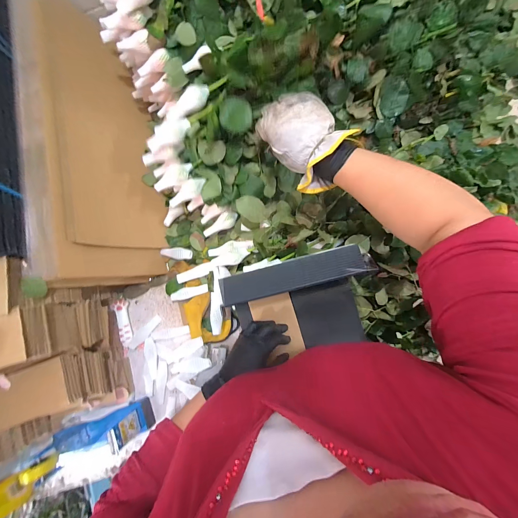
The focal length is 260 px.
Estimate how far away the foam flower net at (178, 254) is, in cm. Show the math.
Edges: (160, 253), (192, 253)
True span: about 7.3 cm
Span in pixels = 192 - 160 = 32 px
Distance = focal length * true span / span in pixels = 260 * 7.3 / 32 = 59.3 cm
